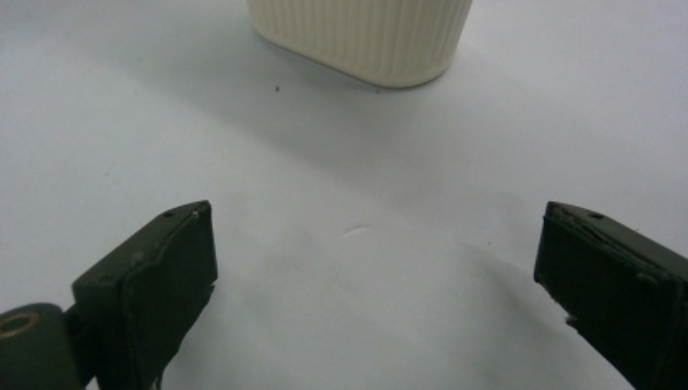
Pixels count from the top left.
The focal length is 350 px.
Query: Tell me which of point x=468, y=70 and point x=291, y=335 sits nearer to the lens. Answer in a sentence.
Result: It's point x=291, y=335.
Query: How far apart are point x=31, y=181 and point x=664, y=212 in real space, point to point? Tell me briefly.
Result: roughly 8.7 inches
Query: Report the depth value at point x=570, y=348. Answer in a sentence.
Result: I'd say 3.9 inches.
